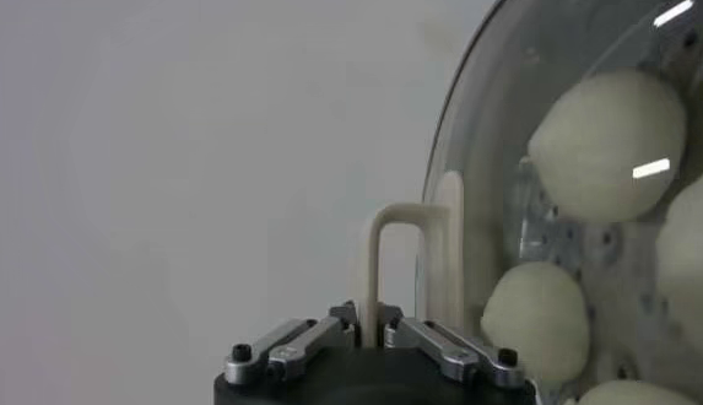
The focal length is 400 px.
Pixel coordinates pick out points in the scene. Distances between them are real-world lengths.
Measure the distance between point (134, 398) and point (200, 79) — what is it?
15.79 inches

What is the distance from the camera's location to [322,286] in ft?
1.600

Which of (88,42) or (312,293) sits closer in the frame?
(312,293)

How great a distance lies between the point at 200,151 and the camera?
1.699 feet

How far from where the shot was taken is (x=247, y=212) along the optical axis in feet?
1.653

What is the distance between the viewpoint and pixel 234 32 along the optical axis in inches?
22.03

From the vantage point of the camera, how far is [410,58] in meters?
0.570

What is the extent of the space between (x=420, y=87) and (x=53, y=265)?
1.713 ft

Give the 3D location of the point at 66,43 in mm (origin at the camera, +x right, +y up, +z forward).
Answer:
(-400, 223, 562)

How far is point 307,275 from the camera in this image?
0.491 m

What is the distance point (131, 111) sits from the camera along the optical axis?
0.537m

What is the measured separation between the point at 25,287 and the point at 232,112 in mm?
330

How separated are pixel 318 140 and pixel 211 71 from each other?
17.5 cm

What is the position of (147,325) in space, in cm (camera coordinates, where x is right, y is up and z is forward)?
(-24.2, -14.6, 47.1)

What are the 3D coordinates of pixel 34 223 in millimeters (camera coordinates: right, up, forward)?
(-399, -27, 499)

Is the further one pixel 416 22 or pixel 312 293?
pixel 416 22

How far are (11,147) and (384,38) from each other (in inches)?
20.53

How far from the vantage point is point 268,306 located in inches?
18.90

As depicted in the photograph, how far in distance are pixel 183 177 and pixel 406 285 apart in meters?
0.312

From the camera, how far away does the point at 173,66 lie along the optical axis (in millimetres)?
544
